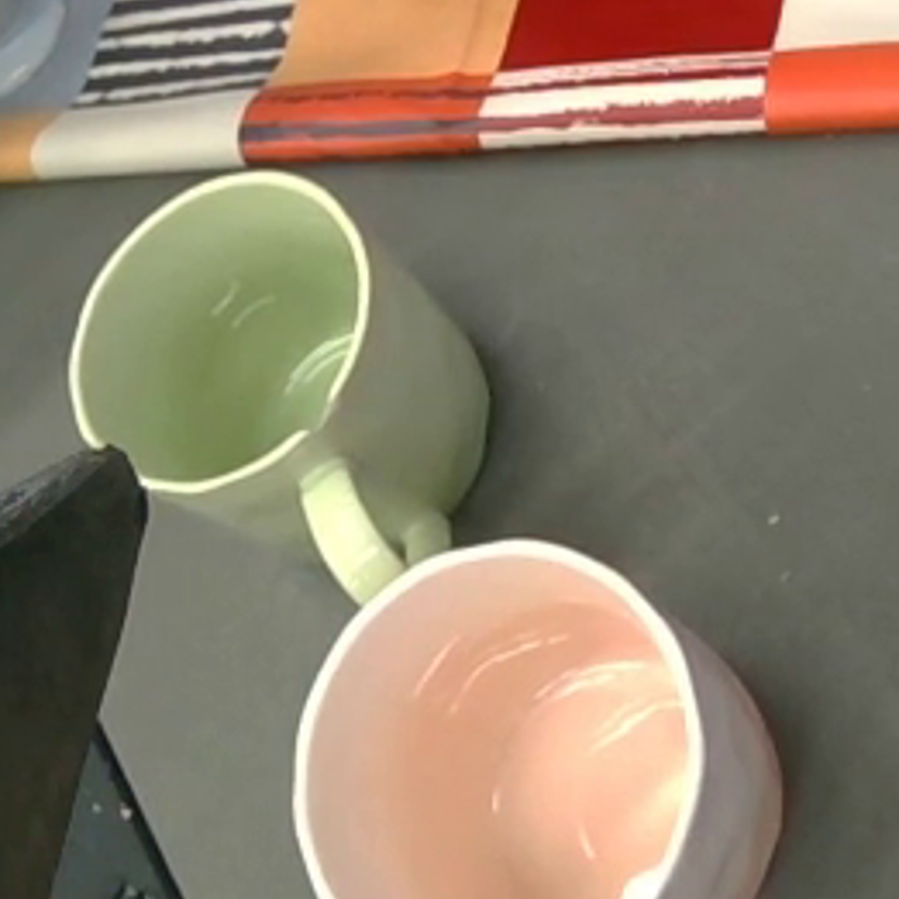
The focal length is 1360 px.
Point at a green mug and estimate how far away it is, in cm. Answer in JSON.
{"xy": [287, 390], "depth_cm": 41.4}
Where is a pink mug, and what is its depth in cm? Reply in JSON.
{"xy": [542, 783], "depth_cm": 34.0}
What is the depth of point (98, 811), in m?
0.388
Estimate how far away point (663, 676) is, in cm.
34.0
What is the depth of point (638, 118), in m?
0.411
